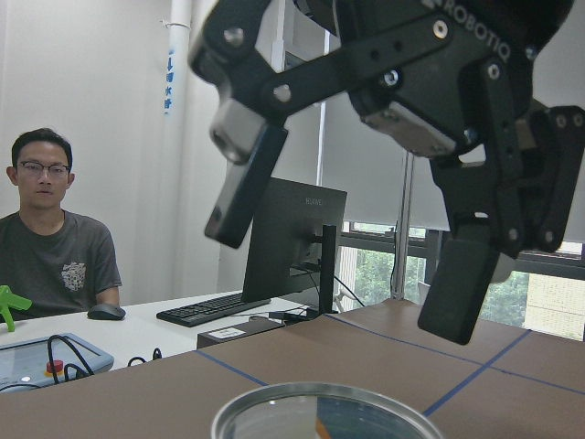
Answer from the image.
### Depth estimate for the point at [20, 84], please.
212.2 centimetres

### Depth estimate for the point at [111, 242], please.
157.3 centimetres

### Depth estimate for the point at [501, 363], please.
84.1 centimetres

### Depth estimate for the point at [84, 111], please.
236.5 centimetres

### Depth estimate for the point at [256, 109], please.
12.2 centimetres

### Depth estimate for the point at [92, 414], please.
52.9 centimetres

